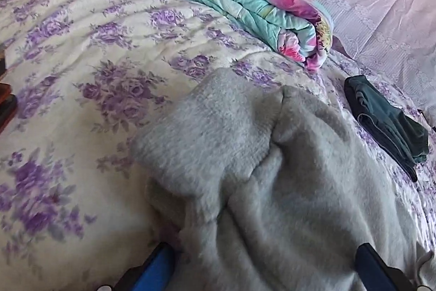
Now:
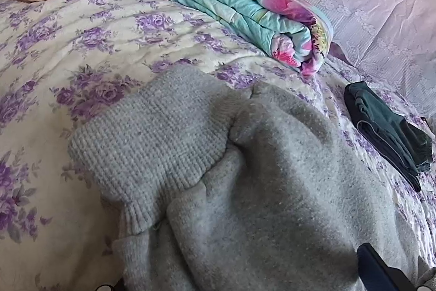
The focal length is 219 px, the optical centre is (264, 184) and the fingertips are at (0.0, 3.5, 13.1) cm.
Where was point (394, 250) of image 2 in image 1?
[396, 234]
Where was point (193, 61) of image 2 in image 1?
[210, 57]
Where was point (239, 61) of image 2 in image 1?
[250, 58]
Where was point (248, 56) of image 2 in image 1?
[257, 51]
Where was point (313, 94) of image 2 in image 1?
[318, 89]
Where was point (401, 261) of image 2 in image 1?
[402, 244]
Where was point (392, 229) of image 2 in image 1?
[394, 215]
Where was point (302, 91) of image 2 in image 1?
[309, 86]
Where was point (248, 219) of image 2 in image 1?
[286, 206]
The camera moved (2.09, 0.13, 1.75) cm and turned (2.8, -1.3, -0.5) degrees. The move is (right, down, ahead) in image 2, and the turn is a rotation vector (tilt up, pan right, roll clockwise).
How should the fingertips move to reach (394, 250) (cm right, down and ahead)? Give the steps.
In image 1: (396, 234)
Lens distortion: too large to triangulate
Depth by eye ≈ 16.7 cm
Right of the camera ≈ 11.8 cm
Down from the camera ≈ 6.0 cm
Offset = (right, down, depth) − fingertips = (11.8, 6.0, 16.7) − (0.0, 3.5, 13.1) = (11.8, 2.5, 3.6) cm
If I closed now, would that point be between the fingertips? no
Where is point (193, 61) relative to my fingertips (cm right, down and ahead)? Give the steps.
In image 1: (210, 57)
Lens distortion: too large to triangulate
Depth by eye ≈ 19.8 cm
Right of the camera ≈ -7.6 cm
Down from the camera ≈ -13.2 cm
Offset = (right, down, depth) − fingertips = (-7.6, -13.2, 19.8) − (0.0, 3.5, 13.1) = (-7.6, -16.7, 6.7) cm
If I closed now, would that point be between the fingertips? no
